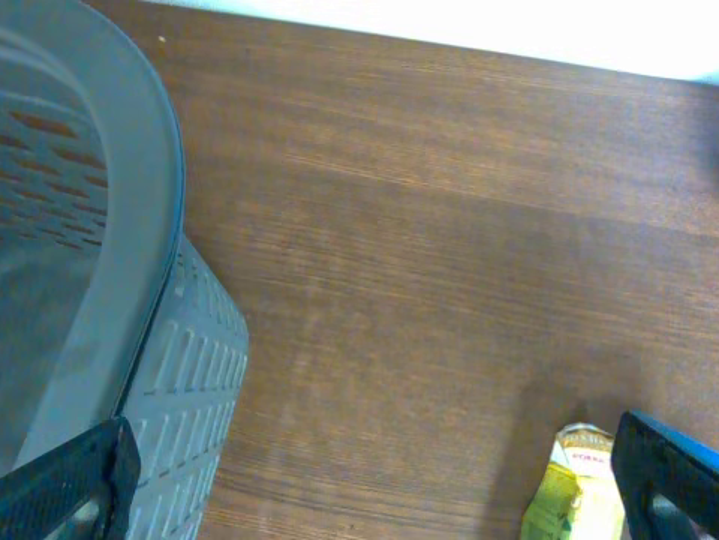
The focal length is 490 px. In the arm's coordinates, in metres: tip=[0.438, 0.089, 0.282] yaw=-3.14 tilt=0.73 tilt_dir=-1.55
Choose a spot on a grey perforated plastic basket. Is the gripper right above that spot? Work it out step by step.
Grey perforated plastic basket: at (42, 164)
Spot straight below the gripper: (383, 417)
Error right in the picture ≈ -0.177 m
Error up in the picture ≈ 0.125 m
Picture right, in the arm's axes = (cos(yaw), sin(yaw)) = (cos(-3.14), sin(-3.14)) = (-1.000, -0.002)
Picture up, in the arm's axes = (-sin(yaw), cos(yaw)) = (0.002, -1.000)
Move = error right · picture right + error up · picture up = -0.177 · (-1.000, -0.002) + 0.125 · (0.002, -1.000) = (0.177, -0.125) m
New position = tip + move = (0.438, 0.089) + (0.177, -0.125) = (0.615, -0.036) m
Distance to move = √(0.177² + (-0.125)²) = 0.217 m
Lined up (within 0.02 m)? 0.217 ≥ 0.02, so no
